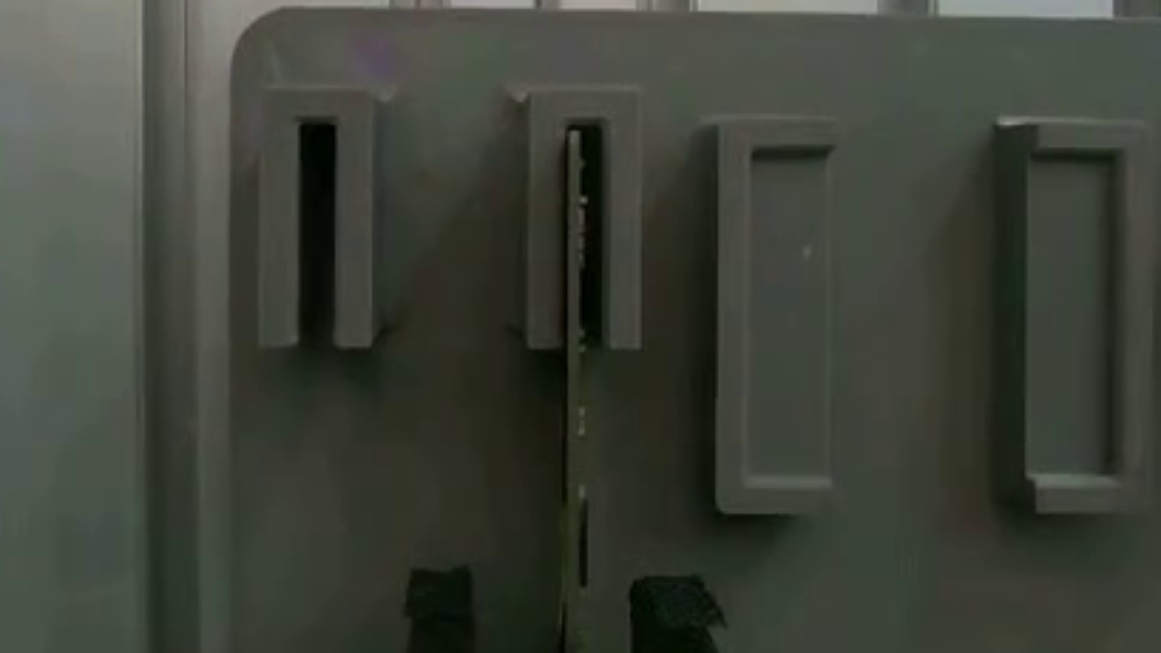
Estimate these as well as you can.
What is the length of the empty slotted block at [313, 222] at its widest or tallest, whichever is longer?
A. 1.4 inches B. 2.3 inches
A
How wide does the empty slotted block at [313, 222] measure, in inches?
0.6 inches
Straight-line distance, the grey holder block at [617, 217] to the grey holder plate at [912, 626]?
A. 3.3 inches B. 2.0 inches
A
